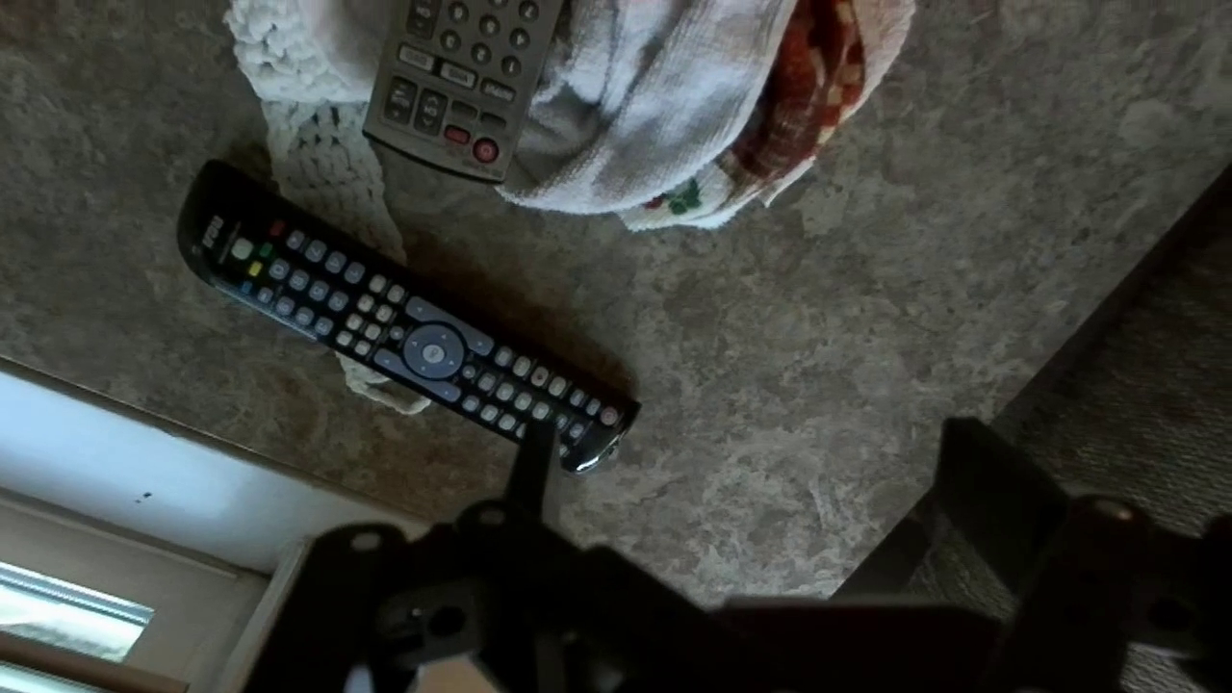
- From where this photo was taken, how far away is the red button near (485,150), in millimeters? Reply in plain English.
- Relative to the camera, the red button near (485,150) sits at a depth of 231 mm.
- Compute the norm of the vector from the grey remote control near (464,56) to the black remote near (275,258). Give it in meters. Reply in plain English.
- Measured point to point, the grey remote control near (464,56) and the black remote near (275,258) are 0.120 m apart.
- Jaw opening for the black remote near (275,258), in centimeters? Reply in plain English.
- The black remote near (275,258) is approximately 4.5 cm in width.
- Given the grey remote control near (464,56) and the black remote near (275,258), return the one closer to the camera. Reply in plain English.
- Between the grey remote control near (464,56) and the black remote near (275,258), the one that comes first in depth is the grey remote control.
